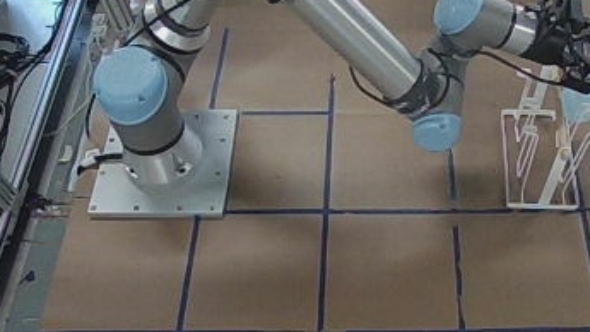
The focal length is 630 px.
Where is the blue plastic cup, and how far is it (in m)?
(577, 106), 1.136 m
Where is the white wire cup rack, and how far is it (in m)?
(542, 151), 1.237 m
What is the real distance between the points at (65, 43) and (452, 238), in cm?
190.0
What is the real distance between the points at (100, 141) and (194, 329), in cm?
46.3
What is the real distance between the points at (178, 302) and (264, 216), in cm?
21.9
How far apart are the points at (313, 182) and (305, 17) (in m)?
0.419
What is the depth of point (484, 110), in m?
1.299
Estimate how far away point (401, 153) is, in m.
1.247
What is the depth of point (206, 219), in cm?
117.9
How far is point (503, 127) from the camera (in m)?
1.270
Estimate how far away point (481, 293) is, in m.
1.093
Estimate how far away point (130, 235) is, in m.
1.156
